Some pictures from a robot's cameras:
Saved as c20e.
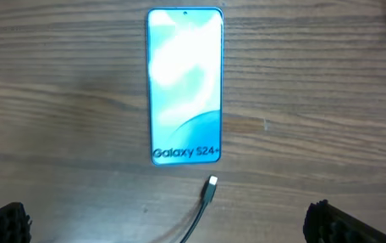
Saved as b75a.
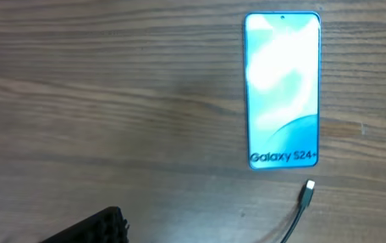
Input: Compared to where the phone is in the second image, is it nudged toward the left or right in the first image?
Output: left
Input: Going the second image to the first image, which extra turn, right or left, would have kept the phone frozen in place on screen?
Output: left
